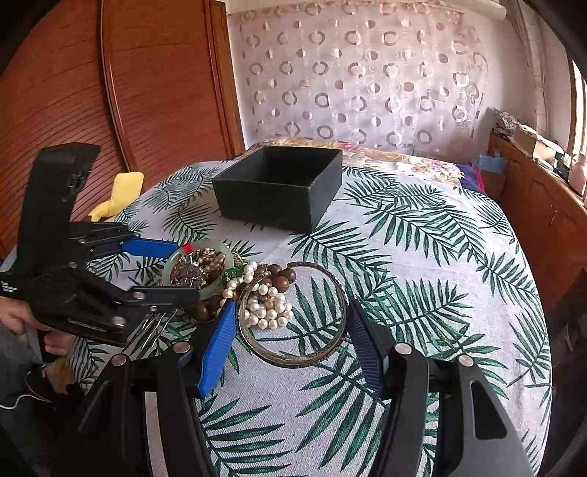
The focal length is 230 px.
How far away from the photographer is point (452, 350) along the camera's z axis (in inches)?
4.89

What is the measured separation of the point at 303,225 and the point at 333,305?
0.10m

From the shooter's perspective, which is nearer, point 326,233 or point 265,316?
point 265,316

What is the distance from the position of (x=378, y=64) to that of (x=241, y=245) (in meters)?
2.00

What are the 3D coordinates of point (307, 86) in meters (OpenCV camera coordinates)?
(0.135, -1.462, 1.669)

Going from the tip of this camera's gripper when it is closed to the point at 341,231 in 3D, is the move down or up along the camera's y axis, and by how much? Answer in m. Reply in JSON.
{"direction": "up", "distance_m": 0.054}

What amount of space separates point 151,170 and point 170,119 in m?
0.28

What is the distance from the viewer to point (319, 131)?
6.343 ft

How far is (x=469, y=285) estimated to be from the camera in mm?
163

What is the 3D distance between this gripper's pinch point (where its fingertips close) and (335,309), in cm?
5.4

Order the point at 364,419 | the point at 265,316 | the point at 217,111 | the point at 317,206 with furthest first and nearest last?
the point at 217,111 > the point at 317,206 > the point at 265,316 > the point at 364,419

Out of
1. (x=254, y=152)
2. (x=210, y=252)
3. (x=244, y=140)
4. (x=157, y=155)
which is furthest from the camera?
(x=244, y=140)

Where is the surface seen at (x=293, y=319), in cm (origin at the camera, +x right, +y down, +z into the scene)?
(0.0, 5.5, 16.8)

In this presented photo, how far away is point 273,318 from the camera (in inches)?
6.33

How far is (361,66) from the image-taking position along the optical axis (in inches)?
54.12

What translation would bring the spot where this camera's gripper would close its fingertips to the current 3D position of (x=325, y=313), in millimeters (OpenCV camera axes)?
(24, 14, 39)

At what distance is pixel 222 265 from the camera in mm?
197

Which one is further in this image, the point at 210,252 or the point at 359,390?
the point at 210,252

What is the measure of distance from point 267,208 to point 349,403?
0.20 meters

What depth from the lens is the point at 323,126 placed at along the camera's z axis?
188.6 centimetres

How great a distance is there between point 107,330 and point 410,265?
241 millimetres

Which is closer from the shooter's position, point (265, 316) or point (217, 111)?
point (265, 316)

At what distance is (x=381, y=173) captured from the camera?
347 mm

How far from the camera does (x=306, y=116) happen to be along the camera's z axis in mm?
1877

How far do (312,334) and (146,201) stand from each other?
1.331 ft

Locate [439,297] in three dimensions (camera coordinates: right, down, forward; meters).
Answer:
(0.126, 0.043, 0.161)

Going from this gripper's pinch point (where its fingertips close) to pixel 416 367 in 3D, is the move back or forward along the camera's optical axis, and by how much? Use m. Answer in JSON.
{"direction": "back", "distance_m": 0.067}
